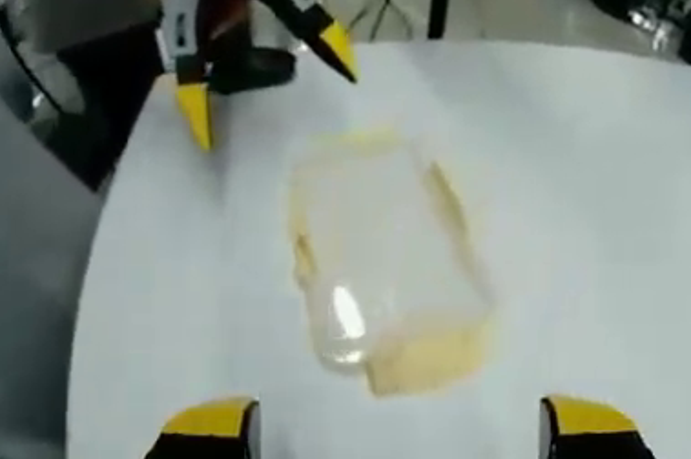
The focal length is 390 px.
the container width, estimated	0.116 m
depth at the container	0.248 m
